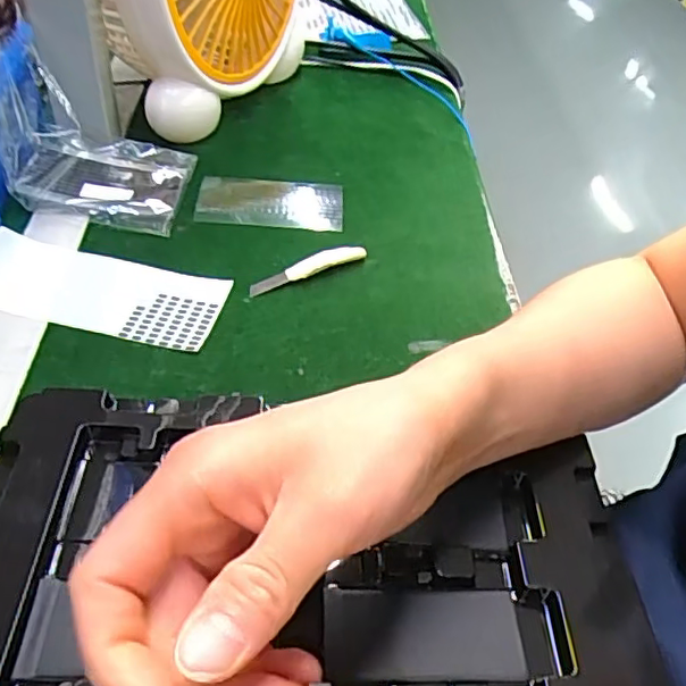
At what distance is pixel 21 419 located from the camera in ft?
1.007

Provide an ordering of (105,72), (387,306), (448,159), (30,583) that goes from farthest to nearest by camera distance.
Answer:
(448,159) → (105,72) → (387,306) → (30,583)

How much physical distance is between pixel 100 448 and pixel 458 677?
18.1 cm

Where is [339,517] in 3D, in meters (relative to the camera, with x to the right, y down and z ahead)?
(-0.001, 0.049, 0.188)

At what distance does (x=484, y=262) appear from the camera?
48.0cm

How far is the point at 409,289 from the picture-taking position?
454 mm

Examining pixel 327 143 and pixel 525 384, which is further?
pixel 327 143

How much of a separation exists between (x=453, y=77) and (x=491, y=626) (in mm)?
564

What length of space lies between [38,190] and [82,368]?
16.1 cm

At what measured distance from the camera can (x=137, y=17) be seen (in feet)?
1.578

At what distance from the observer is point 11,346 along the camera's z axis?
0.385m

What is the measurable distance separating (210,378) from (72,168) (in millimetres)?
211

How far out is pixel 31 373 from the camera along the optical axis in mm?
374

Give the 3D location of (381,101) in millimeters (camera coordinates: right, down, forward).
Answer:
(36, -227, 630)

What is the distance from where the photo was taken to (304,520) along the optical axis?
0.605ft

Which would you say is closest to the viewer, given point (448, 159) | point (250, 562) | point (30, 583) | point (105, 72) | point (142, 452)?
point (250, 562)

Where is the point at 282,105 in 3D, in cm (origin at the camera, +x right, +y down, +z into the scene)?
(-5.6, -21.9, 61.5)

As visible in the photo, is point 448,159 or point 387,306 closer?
point 387,306

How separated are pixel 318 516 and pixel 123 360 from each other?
23.4cm

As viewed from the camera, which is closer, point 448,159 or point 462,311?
point 462,311

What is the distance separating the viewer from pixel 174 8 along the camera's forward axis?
1.547 ft

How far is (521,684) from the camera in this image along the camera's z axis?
0.252 metres
